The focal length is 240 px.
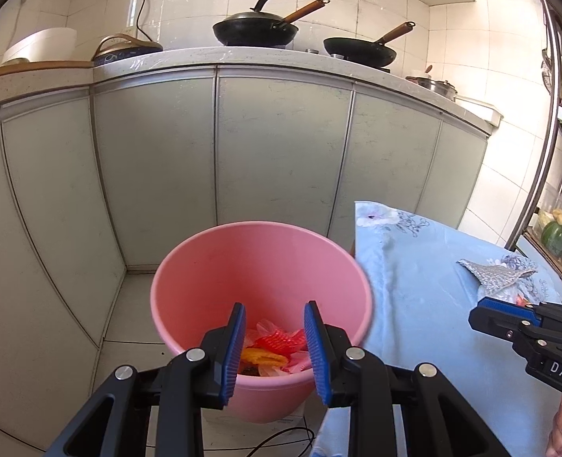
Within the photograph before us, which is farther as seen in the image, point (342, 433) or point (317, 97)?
point (317, 97)

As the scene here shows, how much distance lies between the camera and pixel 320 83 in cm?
60.0

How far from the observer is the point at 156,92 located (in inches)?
20.53

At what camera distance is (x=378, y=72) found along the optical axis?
0.584m

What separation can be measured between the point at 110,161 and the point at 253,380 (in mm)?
733

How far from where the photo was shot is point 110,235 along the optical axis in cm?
67.3

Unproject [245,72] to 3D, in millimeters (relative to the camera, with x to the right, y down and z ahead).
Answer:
(-91, -421, 549)

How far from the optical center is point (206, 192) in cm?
71.6

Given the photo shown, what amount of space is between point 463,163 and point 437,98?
1.158 ft

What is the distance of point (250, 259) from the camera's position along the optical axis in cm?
34.0

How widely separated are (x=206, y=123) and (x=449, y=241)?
64.3 cm

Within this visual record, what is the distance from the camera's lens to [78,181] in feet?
1.539

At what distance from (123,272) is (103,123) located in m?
0.537

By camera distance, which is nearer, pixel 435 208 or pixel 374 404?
pixel 374 404

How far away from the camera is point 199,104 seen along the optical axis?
57.2cm

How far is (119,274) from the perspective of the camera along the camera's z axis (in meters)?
0.728

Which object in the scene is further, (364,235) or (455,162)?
(455,162)

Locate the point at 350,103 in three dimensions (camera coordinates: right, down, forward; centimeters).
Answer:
(21.0, -38.0, 64.6)

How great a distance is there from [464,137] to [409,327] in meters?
0.980

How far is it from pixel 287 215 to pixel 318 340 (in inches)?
29.10

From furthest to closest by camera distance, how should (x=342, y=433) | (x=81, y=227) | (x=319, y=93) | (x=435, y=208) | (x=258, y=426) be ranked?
1. (x=435, y=208)
2. (x=319, y=93)
3. (x=81, y=227)
4. (x=258, y=426)
5. (x=342, y=433)

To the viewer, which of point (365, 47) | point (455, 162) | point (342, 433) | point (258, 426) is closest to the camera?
point (342, 433)

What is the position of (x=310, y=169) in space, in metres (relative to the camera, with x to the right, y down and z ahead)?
(0.092, -0.184, 0.744)
